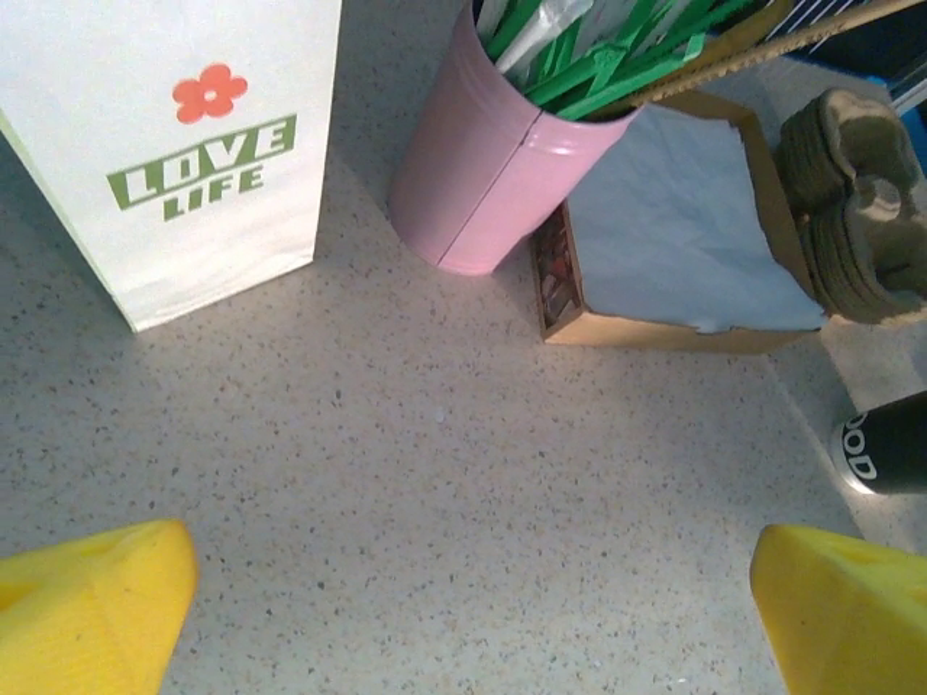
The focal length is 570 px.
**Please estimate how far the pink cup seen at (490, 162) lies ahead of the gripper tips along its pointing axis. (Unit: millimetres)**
That'd be 234 millimetres.

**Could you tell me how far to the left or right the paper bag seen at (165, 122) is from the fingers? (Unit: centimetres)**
10.4 centimetres left, roughly.

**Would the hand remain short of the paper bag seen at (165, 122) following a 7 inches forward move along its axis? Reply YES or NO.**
NO

